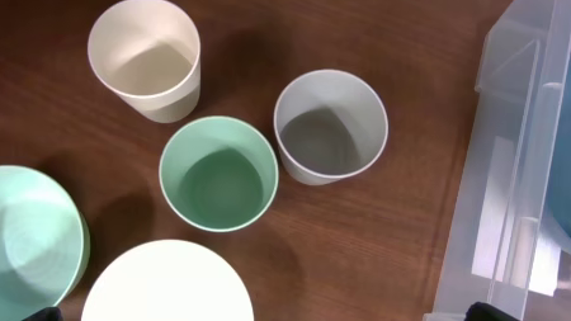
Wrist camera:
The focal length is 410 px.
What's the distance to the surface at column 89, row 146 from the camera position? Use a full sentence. The surface at column 89, row 146 sits 35.2 cm from the camera.
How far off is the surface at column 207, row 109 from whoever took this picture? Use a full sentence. The surface at column 207, row 109 has a depth from the camera of 36.8 cm.
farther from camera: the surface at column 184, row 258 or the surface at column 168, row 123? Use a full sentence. Of the surface at column 184, row 258 and the surface at column 168, row 123, the one sitting further away is the surface at column 168, row 123.
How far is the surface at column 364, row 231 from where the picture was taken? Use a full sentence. Relative to the camera, the surface at column 364, row 231 sits at a depth of 35.0 cm.
